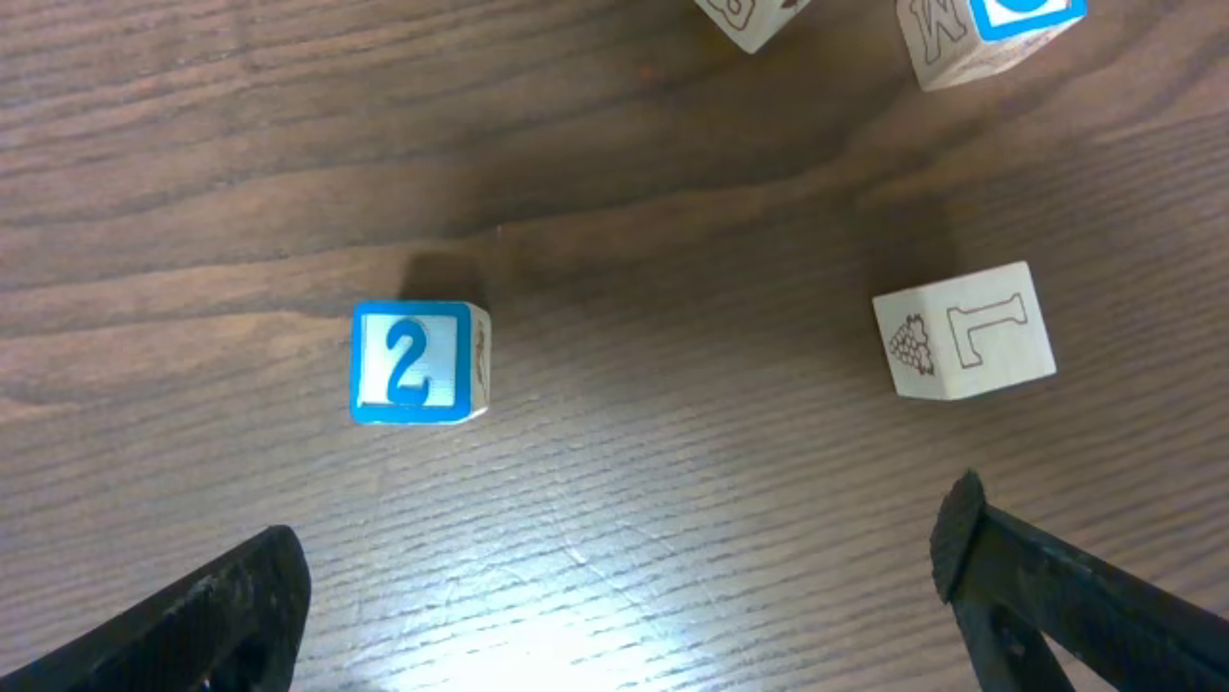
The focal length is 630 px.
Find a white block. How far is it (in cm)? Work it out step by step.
Pixel: (963, 325)
Edges: (950, 281), (978, 393)
Span in the image = √((978 - 950)² + (393 - 281)²) = 115 px
Actual span ≈ 3.0 cm
Distance from the camera = focal length · actual span / span in the image = 630 · 3.0 / 115 = 16.4 cm
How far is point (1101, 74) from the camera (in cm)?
19.7
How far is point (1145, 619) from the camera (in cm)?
6.2
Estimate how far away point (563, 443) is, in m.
0.185
